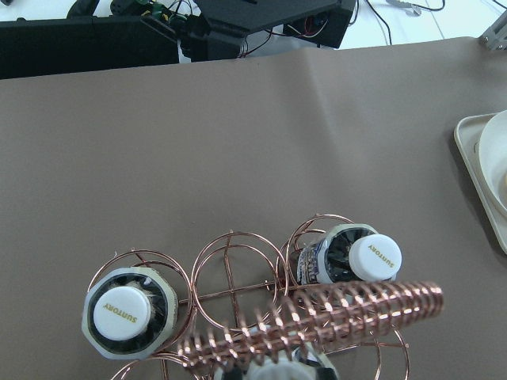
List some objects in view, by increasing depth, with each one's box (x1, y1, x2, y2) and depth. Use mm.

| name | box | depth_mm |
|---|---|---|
| copper wire rack | [88, 215, 442, 380] | 170 |
| bottle with white cap | [82, 267, 178, 359] | 206 |
| bottle with white cap | [292, 224, 402, 285] | 264 |
| white tray | [454, 114, 507, 253] | 544 |

